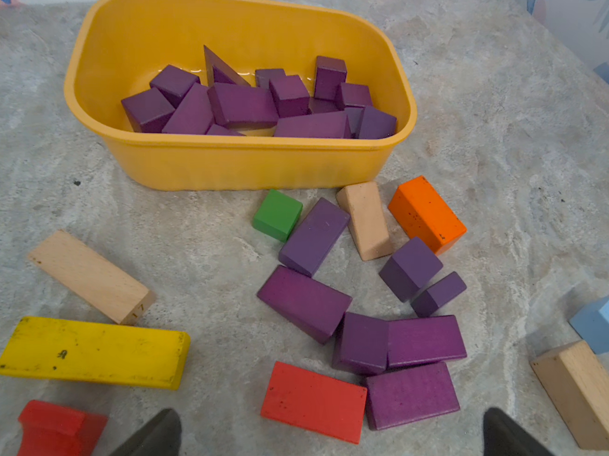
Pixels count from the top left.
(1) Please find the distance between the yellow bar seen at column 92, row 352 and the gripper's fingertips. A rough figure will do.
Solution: 16 centimeters
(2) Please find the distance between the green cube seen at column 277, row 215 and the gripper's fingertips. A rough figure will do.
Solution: 17 centimeters
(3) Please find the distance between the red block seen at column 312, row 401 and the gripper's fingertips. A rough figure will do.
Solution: 10 centimeters
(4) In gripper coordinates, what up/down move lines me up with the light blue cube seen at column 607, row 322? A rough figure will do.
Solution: down 7 centimeters
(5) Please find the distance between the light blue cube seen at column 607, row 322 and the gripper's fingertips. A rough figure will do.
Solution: 25 centimeters
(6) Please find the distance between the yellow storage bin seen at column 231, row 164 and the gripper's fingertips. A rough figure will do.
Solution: 18 centimeters
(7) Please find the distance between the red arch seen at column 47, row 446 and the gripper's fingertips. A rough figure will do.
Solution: 16 centimeters
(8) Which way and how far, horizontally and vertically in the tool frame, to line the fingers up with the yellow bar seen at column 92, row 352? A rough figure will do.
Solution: left 14 centimeters; down 4 centimeters
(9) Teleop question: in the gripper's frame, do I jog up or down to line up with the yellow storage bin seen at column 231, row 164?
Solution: up
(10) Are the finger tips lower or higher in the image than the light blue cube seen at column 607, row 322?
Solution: lower
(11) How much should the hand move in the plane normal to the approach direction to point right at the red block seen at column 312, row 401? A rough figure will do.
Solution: left 1 centimeter; down 8 centimeters
